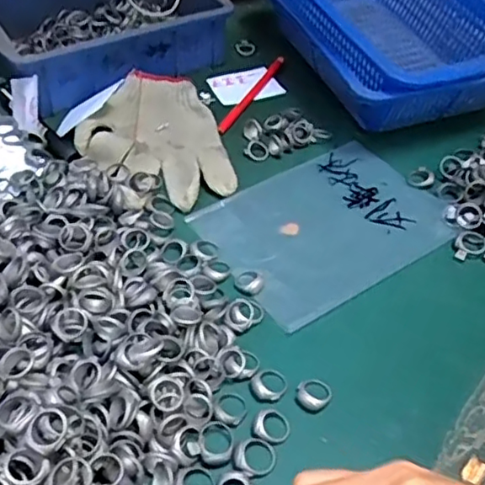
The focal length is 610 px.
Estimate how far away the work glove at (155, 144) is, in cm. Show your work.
Endpoints: (97, 112), (236, 190)
Physical span ≈ 15.0 cm
Apparent span = √((236 - 97)² + (190 - 112)²) = 159 px
Distance from the camera = focal length · physical span / apparent span = 610 · 15.0 / 159 = 57.5 cm
